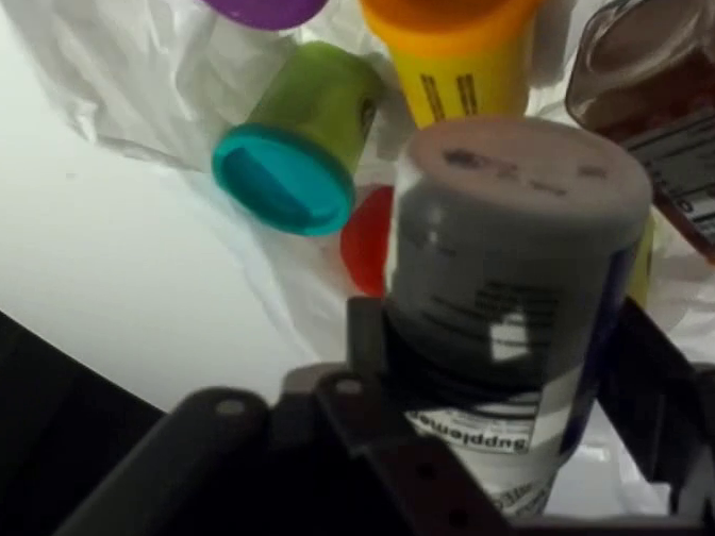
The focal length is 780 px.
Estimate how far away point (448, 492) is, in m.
0.092
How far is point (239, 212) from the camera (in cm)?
28.3
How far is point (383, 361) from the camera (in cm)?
13.8
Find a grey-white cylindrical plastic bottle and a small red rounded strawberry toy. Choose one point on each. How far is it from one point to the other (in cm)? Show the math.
Grey-white cylindrical plastic bottle: at (517, 274), depth ≈ 13.0 cm
Small red rounded strawberry toy: at (366, 238), depth ≈ 31.1 cm
Difference across the image ≈ 2.2 cm
Depth difference = 31.1 − 13.0 = 18.1 cm
Straight-line distance = √(difference across the image² + depth difference²) = √(2.2² + 18.1²) = 18.2 cm
